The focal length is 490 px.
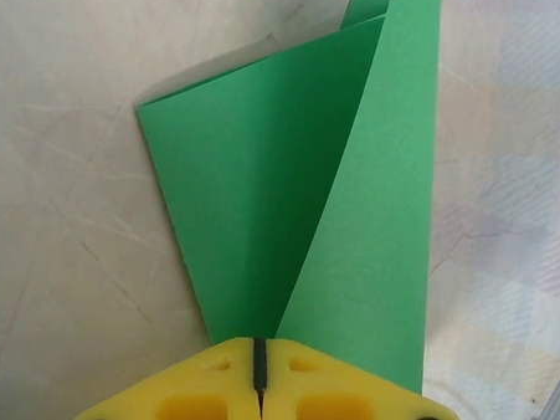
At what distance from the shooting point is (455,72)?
159 millimetres

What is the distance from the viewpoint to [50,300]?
0.073 metres

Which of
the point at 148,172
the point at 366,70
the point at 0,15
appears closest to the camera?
the point at 0,15

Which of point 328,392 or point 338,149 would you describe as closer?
point 328,392

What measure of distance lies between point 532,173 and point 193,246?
0.722 ft

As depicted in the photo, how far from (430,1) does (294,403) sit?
7.7 centimetres

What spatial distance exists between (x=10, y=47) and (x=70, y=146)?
1.5 centimetres

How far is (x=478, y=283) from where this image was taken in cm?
22.8

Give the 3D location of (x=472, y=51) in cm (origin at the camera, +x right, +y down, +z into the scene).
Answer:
(6.5, -5.4, 16.5)

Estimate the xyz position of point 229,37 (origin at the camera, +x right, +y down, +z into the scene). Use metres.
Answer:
(-0.009, -0.031, 0.086)

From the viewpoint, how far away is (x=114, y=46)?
70mm

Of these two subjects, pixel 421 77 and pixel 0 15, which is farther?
pixel 421 77

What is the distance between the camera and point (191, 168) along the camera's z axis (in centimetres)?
8.4

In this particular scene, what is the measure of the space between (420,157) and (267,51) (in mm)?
37

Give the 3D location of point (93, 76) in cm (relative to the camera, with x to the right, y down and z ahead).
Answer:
(-2.7, -2.0, 6.9)

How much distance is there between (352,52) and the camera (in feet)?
0.326

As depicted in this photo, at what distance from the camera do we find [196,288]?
9.3 cm

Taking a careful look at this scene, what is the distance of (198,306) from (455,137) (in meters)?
0.115

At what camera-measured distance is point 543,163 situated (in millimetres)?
265

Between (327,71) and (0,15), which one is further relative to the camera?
(327,71)

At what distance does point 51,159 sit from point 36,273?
0.017 meters

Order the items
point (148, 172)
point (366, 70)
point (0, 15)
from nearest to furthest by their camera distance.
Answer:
1. point (0, 15)
2. point (148, 172)
3. point (366, 70)

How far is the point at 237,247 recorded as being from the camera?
0.306 feet
